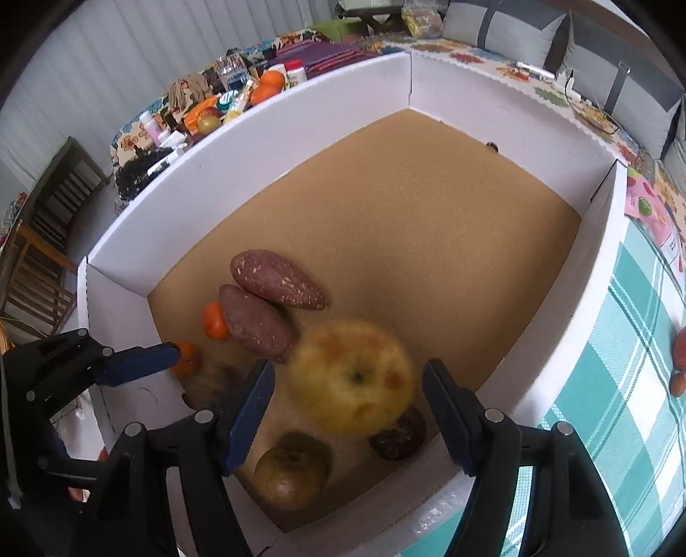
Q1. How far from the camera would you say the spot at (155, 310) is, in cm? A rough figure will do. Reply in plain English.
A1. The estimated depth of the spot at (155, 310) from the camera is 24 cm.

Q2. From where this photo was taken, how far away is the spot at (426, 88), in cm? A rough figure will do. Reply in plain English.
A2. Measured from the camera, the spot at (426, 88) is 27 cm away.

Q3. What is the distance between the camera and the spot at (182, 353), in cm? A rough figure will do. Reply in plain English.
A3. Relative to the camera, the spot at (182, 353) sits at a depth of 19 cm.

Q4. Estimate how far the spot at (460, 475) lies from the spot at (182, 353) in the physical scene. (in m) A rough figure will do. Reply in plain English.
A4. From the spot at (182, 353) to the spot at (460, 475) it is 0.22 m.

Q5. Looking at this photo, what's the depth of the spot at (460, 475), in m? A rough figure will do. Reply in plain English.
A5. The spot at (460, 475) has a depth from the camera of 0.08 m.

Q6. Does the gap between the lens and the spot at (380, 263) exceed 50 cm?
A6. No.

